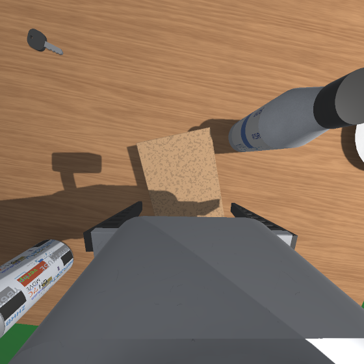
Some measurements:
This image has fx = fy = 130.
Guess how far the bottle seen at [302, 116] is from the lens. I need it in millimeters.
98 mm
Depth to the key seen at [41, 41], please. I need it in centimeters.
19.2 cm
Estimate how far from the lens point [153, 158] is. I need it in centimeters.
17.5 cm
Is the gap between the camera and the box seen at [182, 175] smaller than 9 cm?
nope
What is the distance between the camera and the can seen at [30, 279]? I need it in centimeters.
18.7 cm
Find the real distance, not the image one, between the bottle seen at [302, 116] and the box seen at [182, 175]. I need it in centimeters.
12.6 cm
